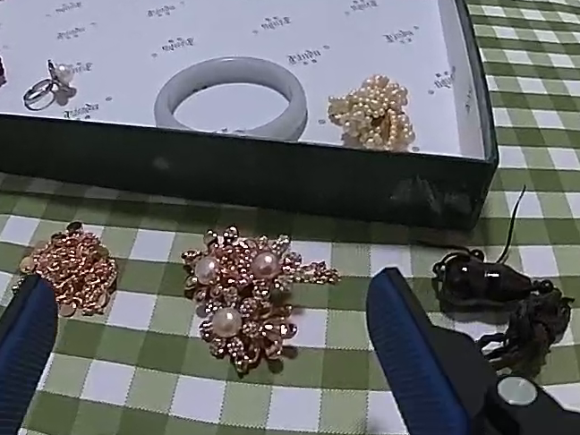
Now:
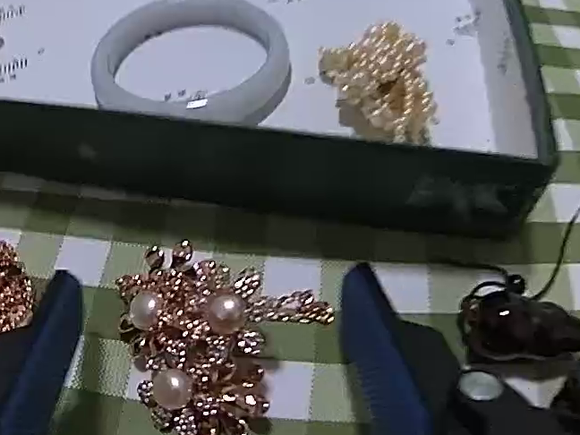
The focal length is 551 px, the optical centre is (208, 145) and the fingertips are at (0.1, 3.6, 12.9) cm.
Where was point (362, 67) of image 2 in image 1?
[359, 107]
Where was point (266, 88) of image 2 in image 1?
[289, 125]
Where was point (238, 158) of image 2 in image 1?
[273, 167]
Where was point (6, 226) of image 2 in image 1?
[91, 222]
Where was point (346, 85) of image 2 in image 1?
[348, 122]
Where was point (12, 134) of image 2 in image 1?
[96, 154]
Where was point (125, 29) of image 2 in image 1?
[178, 83]
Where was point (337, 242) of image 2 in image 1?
[344, 231]
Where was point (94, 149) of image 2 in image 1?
[167, 161]
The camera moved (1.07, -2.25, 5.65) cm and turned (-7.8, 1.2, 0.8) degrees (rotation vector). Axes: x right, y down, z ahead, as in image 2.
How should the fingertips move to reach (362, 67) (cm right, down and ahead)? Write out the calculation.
Match in image 1: (359, 107)
Lens distortion: small
Without the rotation = (359, 107) rotated by (7.8, -1.2, -0.8) degrees = (348, 29)
Shift in y = 29 - 67 = -38 px
Pixels from centre = 29 - 145 = -116 px
Depth = (focal length * move down - pixels from centre * move ahead) / shift = (551 * (-2.25) - (-116) * 5.65) / (-38) = (-1239.75 - (-655.4)) / (-38) = -584.35 / (-38) = 15.4 cm
Right of the camera ≈ 4.4 cm
Down from the camera ≈ -2.3 cm
From the fingertips = (right, down, depth) - fingertips = (4.4, -2.3, 15.4) - (0.1, 3.6, 12.9) = (4.3, -5.9, 2.5) cm
Between the fingers? no
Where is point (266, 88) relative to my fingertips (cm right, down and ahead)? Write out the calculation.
Match in image 1: (289, 125)
Lens distortion: small
Without the rotation = (289, 125) rotated by (7.8, -1.2, -0.8) degrees = (277, 48)
Shift in y = 48 - 88 = -40 px
Pixels from centre = 48 - 145 = -97 px
Depth = (focal length * move down - pixels from centre * move ahead) / shift = (551 * (-2.25) - (-97) * 5.65) / (-40) = (-1239.75 - (-548.05)) / (-40) = -691.7 / (-40) = 17.3 cm
Right of the camera = (x - centre x) * depth / focal length = (266 - 208) * 17.3 / 551 = 1.8 cm
Down from the camera = (y - centre y) * depth / focal length = (88 - 145) * 17.3 / 551 = -1.8 cm
From the fingertips = (right, down, depth) - fingertips = (1.8, -1.8, 17.3) - (0.1, 3.6, 12.9) = (1.7, -5.4, 4.4) cm
Between the fingers? no
